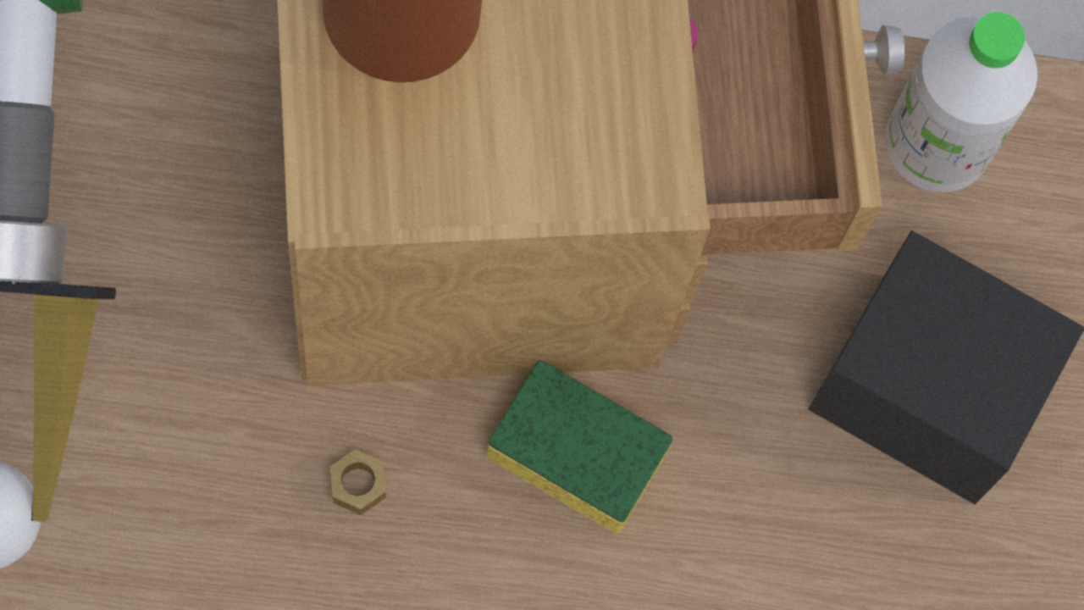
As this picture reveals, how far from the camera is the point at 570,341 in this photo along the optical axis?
1.550m

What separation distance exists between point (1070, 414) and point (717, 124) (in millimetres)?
323

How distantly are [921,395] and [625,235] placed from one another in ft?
0.840

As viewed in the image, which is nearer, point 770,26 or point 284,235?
point 770,26

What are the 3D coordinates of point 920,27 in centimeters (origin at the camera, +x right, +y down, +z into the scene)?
(35.8, -26.2, 247.9)

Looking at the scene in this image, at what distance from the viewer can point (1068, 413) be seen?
1.626 meters

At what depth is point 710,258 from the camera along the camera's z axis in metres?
1.642

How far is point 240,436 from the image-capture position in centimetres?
158.9

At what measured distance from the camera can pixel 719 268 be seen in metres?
1.640

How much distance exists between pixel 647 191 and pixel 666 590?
1.016ft

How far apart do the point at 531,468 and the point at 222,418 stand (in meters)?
0.193

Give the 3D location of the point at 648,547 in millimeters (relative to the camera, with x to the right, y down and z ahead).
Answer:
(64, 147, 1584)

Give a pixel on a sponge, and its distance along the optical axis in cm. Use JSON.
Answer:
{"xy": [578, 446], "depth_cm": 156.1}

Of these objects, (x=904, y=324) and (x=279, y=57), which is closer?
(x=904, y=324)

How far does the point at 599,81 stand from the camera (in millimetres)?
1389

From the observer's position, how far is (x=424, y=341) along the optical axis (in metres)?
1.527

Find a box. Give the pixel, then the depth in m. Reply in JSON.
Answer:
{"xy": [947, 368], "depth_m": 1.534}

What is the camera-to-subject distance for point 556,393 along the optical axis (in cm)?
157.0
